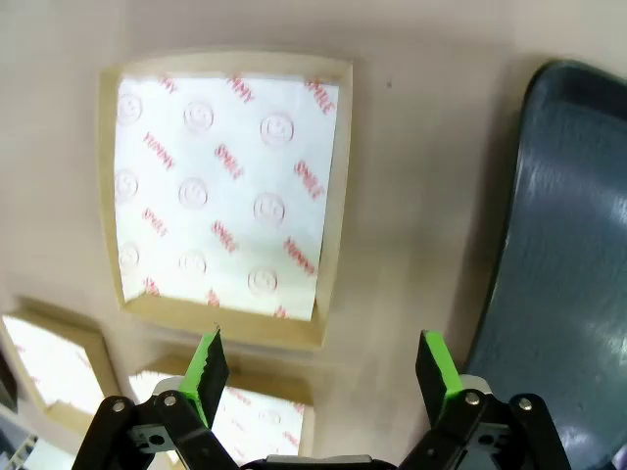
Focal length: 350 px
Input: Find out if the large dark tray at pixel (x=568, y=284) is farther than 30 cm from the camera
Output: No.
Input: I need the actual distance from the surface at (x=29, y=88) to the large dark tray at pixel (x=568, y=284), not the on-screen one. (in centimeters)
Output: 40
Input: Report the depth value at the surface at (x=401, y=444). (in centimeters)
Output: 25
Input: Tell me the distance from the viewpoint to the surface at (x=29, y=88). (in centimeters)
Output: 18
